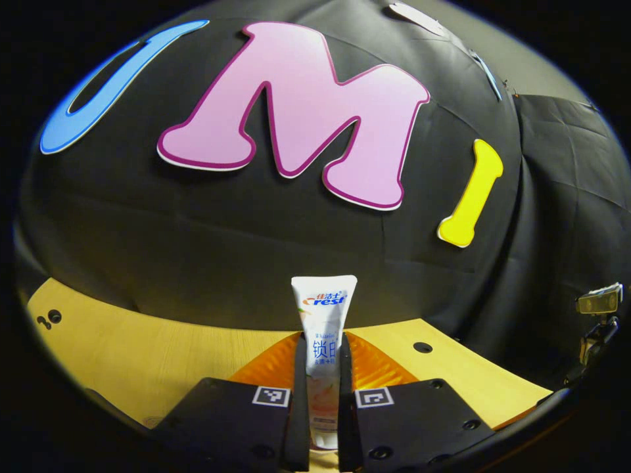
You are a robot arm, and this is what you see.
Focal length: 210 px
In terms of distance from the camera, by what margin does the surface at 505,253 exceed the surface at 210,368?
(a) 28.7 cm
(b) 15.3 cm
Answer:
a
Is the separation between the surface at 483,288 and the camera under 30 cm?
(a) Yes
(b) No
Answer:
b
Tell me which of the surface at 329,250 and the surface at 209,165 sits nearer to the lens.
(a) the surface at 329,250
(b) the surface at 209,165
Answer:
b
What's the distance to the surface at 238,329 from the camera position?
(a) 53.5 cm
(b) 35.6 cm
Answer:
b
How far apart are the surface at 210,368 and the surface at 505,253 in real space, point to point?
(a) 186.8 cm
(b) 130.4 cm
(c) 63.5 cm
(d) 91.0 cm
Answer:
d
